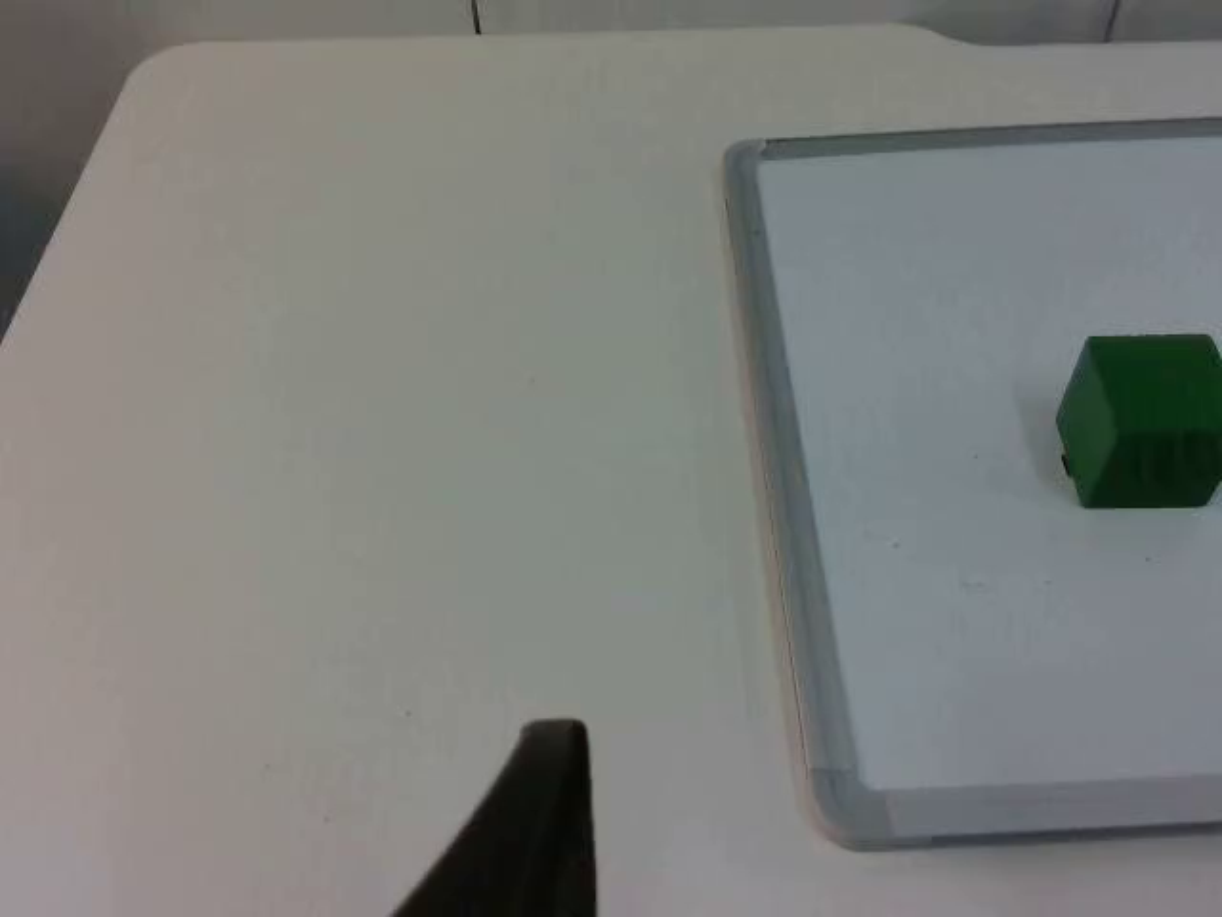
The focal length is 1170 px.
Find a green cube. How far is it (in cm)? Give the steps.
Position in the image: (1142, 421)
Edge pixels: (1138, 335), (1138, 507)
Apparent span = 507 - 335 = 172 px
True span ≈ 6.7 cm
Depth = focal length · true span / apparent span = 1170 · 6.7 / 172 = 45.6 cm
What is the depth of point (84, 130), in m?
0.785
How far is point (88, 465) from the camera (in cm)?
50.6
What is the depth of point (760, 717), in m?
0.419
